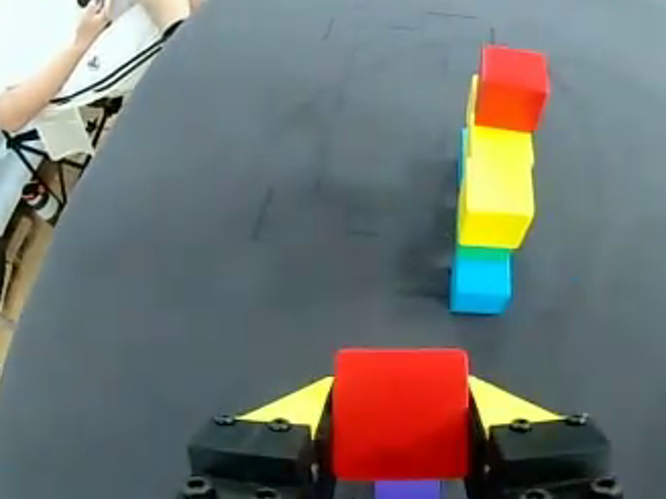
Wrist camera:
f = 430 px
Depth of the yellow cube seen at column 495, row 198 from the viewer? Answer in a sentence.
I'd say 7.2 inches.
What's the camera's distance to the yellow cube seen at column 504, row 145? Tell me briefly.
Roughly 7.8 inches from the viewpoint.
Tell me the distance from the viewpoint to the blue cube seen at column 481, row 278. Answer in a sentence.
Its depth is about 8.9 inches.
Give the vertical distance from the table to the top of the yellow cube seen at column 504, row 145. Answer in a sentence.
It reaches 3.5 inches.
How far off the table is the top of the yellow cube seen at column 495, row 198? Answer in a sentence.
It reaches 3.5 inches.
